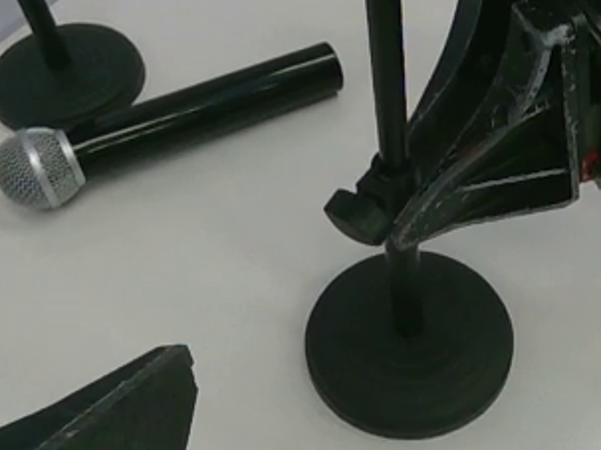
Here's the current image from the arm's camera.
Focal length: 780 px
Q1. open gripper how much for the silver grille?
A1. Probably around 4.7 cm.

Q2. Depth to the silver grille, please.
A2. Roughly 46.0 cm from the viewpoint.

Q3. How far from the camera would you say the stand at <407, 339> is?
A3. Depth: 42.2 cm.

